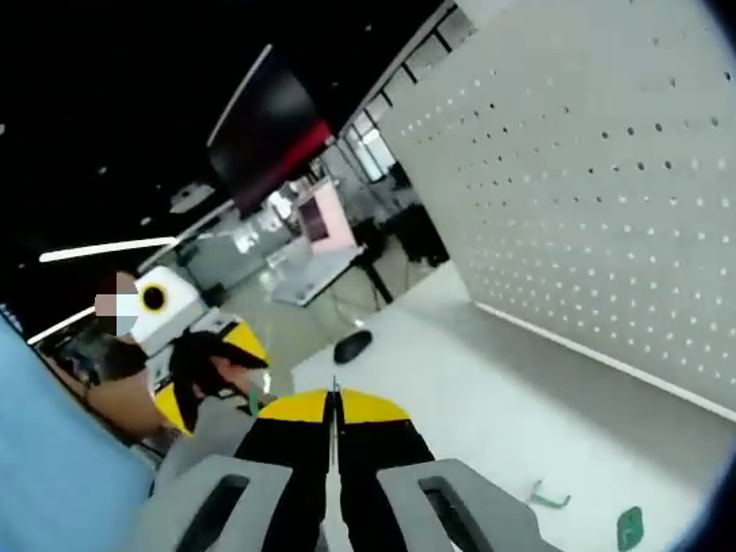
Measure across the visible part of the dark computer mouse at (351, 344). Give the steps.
Physical span ≈ 9.7 cm
Edges: (335, 361), (367, 329)
Span in pixels = √((367 - 335)² + (361 - 329)²) = 45 px
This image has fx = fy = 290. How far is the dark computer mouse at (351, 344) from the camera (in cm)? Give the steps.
Depth = focal length · physical span / span in pixels = 290 · 9.7 / 45 = 62.5 cm
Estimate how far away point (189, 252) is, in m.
5.224
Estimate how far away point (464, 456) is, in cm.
23.9
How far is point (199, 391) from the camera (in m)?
0.246
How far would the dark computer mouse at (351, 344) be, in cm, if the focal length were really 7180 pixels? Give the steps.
Depth = focal length · physical span / span in pixels = 7180 · 9.7 / 45 = 1547.7 cm
